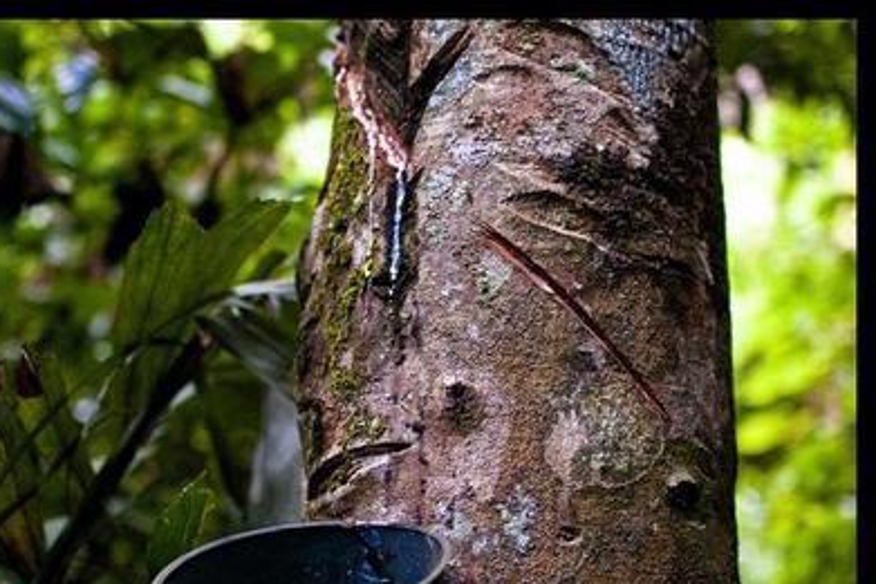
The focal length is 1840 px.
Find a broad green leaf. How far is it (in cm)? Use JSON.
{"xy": [171, 298], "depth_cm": 103.5}
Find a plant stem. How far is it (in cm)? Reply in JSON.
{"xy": [99, 495], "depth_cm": 107.5}
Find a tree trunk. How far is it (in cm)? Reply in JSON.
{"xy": [532, 334], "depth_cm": 80.9}
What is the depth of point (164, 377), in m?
1.116
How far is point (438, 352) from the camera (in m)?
0.818
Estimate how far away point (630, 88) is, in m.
0.871
